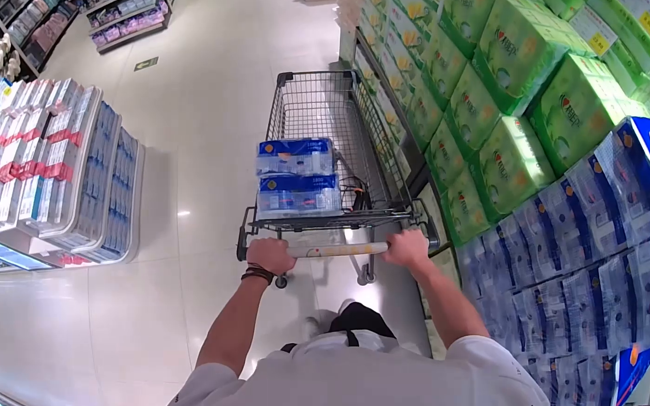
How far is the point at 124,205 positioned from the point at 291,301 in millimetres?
1192

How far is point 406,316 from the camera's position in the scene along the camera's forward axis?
157.4cm

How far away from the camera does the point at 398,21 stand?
1.023 metres

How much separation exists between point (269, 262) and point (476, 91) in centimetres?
73.4

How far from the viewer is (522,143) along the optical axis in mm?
591

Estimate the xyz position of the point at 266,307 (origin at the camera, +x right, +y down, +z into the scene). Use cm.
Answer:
(-33.8, 62.3, 160.1)

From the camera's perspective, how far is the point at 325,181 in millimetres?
727

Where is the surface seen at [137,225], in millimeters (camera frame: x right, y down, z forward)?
(-1241, 157, 1614)

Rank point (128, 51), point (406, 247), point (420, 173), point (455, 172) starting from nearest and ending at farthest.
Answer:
point (406, 247), point (455, 172), point (420, 173), point (128, 51)

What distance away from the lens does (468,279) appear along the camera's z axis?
95.1cm

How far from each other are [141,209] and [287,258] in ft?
5.117

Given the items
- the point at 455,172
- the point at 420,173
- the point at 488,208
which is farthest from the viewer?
the point at 420,173

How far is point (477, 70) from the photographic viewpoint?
666 mm

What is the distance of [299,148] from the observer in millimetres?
760

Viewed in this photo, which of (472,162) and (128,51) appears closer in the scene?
(472,162)

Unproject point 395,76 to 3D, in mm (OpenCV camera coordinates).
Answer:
(342, -588, 1230)

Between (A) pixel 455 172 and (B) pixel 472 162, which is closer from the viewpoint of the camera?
(B) pixel 472 162

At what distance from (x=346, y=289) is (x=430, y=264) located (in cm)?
100.1

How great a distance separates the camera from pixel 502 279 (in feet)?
2.427

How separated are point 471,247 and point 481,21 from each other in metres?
0.723

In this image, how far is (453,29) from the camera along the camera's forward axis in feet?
2.315

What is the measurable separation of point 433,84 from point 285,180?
66.8cm

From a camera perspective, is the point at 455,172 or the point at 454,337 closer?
the point at 454,337
